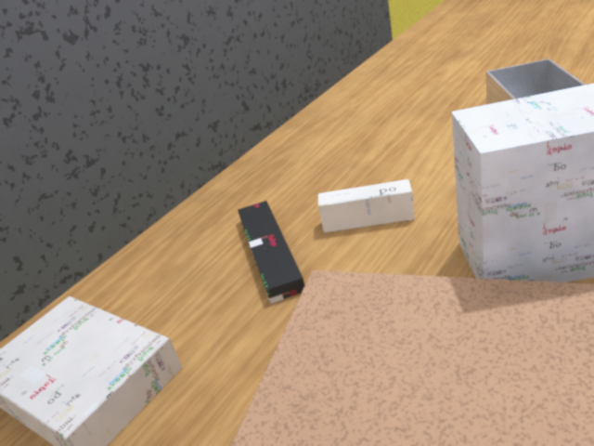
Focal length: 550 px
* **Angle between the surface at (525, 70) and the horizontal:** 89 degrees
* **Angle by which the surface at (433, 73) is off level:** 0 degrees
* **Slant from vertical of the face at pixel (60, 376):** 90 degrees
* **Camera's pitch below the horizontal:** 32 degrees
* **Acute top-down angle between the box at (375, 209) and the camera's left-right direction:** 2 degrees
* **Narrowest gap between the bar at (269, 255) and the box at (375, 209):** 4 cm
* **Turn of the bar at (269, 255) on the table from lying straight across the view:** 75 degrees
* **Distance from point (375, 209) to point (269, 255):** 10 cm
